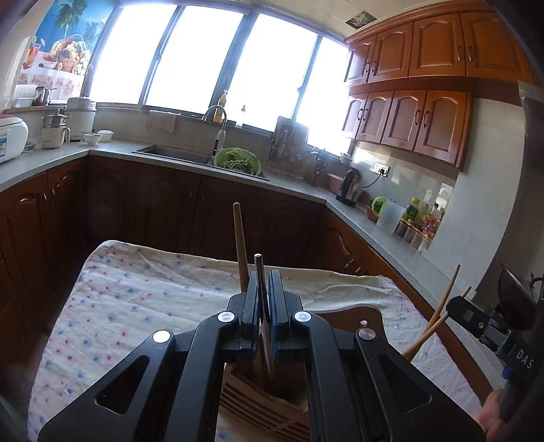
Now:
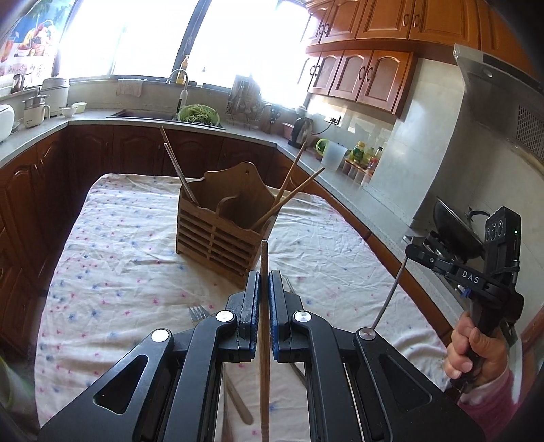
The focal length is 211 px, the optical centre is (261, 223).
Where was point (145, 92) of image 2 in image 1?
[178, 128]
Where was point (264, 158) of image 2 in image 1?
[310, 216]
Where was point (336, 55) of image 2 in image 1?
[385, 97]
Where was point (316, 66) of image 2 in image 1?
[364, 110]
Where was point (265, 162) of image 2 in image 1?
[311, 220]
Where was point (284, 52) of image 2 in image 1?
[327, 94]
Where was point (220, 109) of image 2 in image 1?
[261, 155]
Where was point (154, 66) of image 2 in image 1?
[190, 100]
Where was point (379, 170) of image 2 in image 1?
[440, 234]
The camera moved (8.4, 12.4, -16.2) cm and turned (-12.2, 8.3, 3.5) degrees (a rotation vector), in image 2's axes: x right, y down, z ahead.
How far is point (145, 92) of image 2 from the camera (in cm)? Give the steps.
Match in image 1: (178, 128)
Lens distortion: too large to triangulate
Estimated depth ≈ 124.0 cm
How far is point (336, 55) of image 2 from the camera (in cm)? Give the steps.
Match in image 1: (385, 97)
Lens distortion: too large to triangulate
Estimated depth ≈ 112.0 cm
